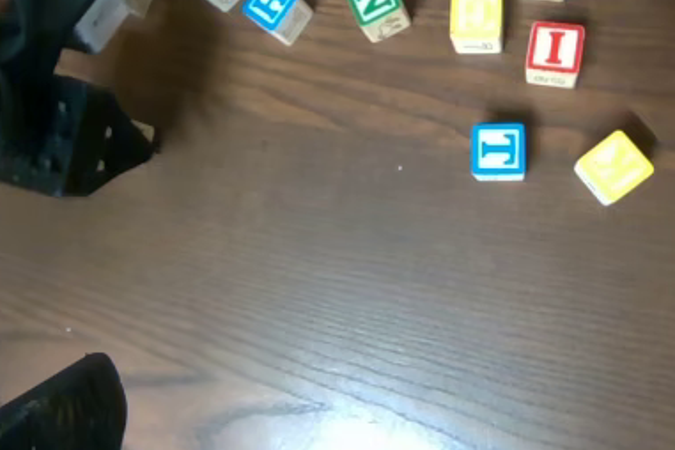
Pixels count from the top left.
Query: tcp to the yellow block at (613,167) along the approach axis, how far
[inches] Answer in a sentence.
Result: Along the tool axis, the yellow block at (613,167) sits beyond the tool tip by 8.6 inches.
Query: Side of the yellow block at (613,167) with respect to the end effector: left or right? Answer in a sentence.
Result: Relative to the end effector, the yellow block at (613,167) falls on the right.
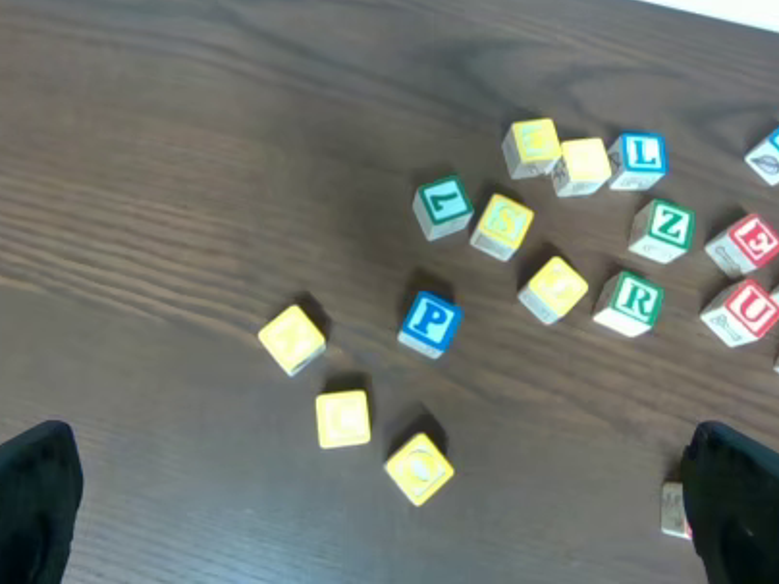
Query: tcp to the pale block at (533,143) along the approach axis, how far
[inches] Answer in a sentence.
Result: Along the tool axis, the pale block at (533,143) sits beyond the tool tip by 13.8 inches.
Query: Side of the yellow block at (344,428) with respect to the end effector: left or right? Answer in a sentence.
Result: Relative to the end effector, the yellow block at (344,428) falls on the left.
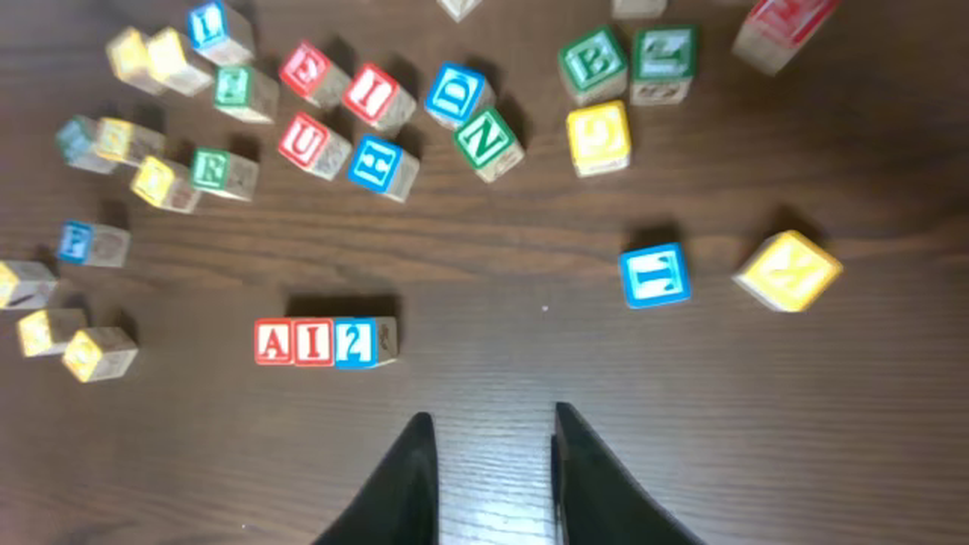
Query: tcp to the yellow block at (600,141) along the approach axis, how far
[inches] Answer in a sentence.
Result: Along the tool axis, the yellow block at (600,141) sits beyond the tool tip by 8.0 inches.
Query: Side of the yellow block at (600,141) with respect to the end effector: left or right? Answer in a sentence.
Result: Relative to the end effector, the yellow block at (600,141) falls on the right.
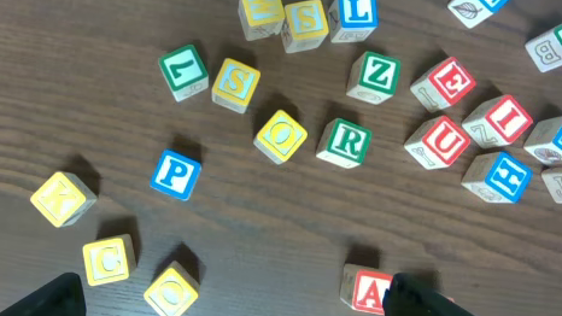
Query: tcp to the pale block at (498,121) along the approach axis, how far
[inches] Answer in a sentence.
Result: Along the tool axis, the pale block at (498,121) sits beyond the tool tip by 8.6 inches.
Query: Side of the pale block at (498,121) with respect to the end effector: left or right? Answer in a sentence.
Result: Relative to the end effector, the pale block at (498,121) falls on the right.
